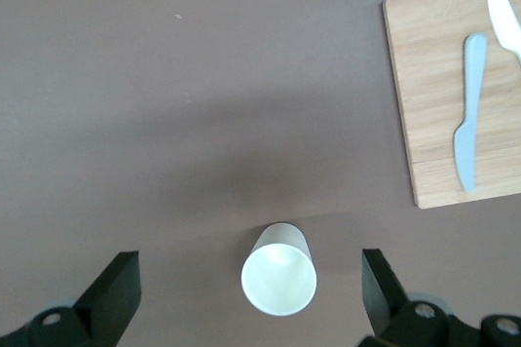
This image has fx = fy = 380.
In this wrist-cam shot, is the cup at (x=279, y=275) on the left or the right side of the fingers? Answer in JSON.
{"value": "right"}
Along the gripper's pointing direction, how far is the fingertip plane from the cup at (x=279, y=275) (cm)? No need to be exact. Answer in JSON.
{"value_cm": 25}
